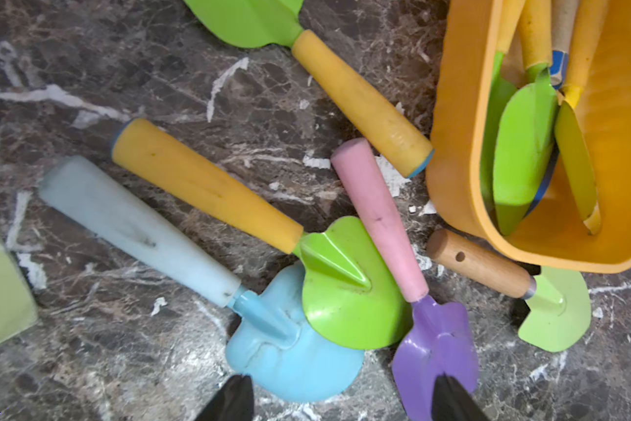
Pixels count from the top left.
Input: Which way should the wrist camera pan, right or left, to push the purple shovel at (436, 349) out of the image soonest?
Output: left
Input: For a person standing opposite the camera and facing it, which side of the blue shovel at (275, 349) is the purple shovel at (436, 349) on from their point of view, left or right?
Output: left
